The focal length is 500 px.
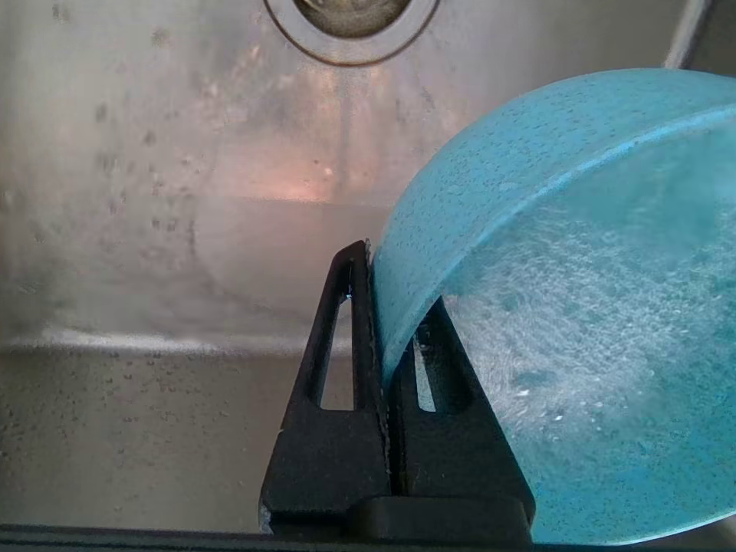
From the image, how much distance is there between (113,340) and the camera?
1.154ft

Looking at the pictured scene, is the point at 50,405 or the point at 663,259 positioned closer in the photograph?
the point at 663,259

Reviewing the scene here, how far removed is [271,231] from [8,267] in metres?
0.185

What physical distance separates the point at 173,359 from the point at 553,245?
0.965 ft

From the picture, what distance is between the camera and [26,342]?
0.334 m

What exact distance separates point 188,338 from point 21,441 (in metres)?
0.126

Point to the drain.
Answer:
(352, 20)

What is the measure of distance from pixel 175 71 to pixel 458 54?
20.0cm

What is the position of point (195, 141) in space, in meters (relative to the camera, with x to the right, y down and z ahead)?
(-0.120, -0.093, 0.339)

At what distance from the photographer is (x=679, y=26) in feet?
1.223

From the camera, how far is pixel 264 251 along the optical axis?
38.2 cm

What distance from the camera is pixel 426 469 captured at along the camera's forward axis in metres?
0.075

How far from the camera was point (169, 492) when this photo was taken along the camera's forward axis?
0.272 m

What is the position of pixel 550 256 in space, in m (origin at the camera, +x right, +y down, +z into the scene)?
(0.052, -0.006, 0.149)

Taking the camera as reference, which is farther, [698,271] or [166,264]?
[166,264]

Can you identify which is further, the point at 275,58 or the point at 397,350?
the point at 275,58

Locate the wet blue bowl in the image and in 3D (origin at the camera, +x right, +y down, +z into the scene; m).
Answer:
(598, 307), at (0.068, 0.009, 0.155)

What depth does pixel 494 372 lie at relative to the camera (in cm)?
15.7

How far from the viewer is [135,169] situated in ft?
1.092
